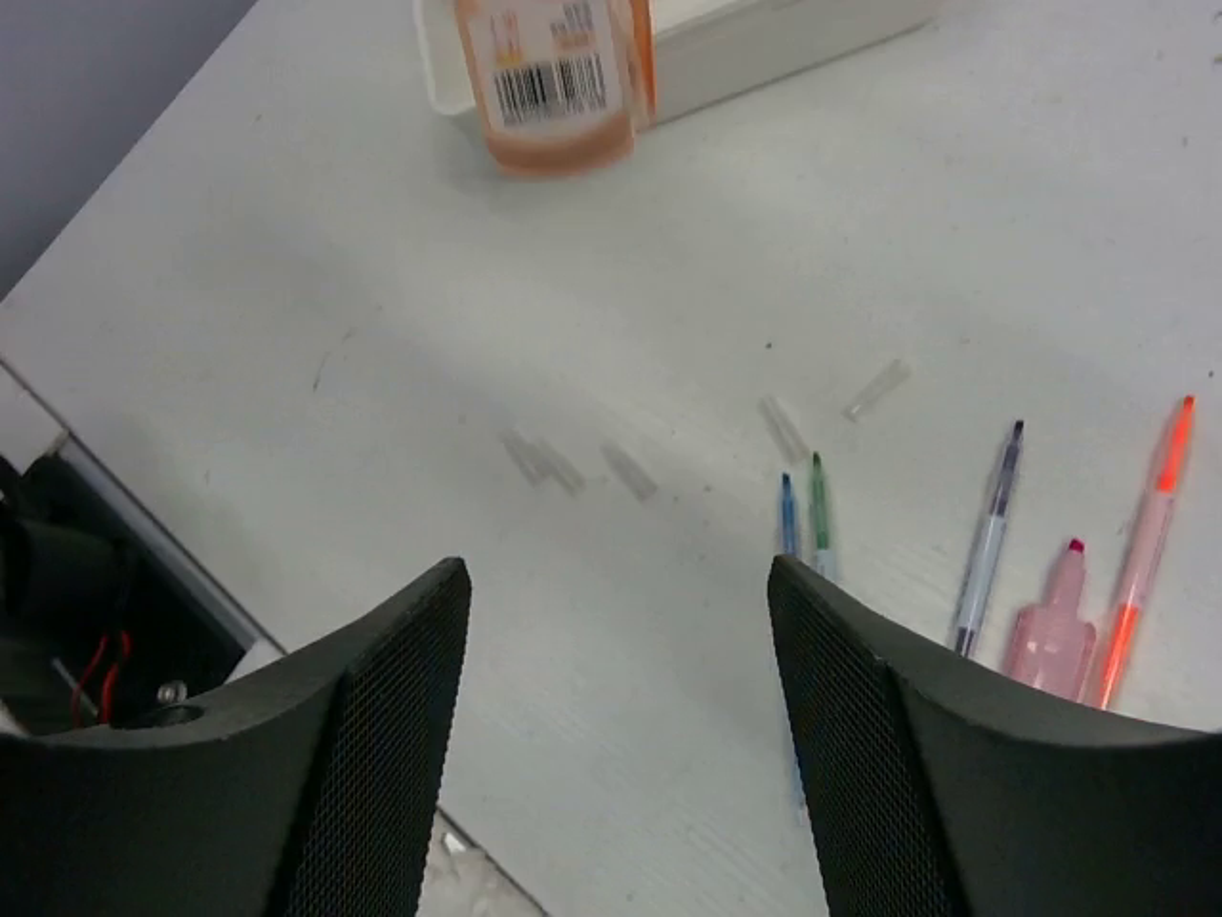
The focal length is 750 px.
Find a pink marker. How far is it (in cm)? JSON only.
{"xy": [1051, 644], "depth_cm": 28.5}
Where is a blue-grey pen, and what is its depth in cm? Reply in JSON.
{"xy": [986, 549], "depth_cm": 30.4}
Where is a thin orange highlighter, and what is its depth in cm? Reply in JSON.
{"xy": [1156, 511], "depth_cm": 29.3}
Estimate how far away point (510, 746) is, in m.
0.333
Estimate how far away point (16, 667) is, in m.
0.408
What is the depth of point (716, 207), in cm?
38.9
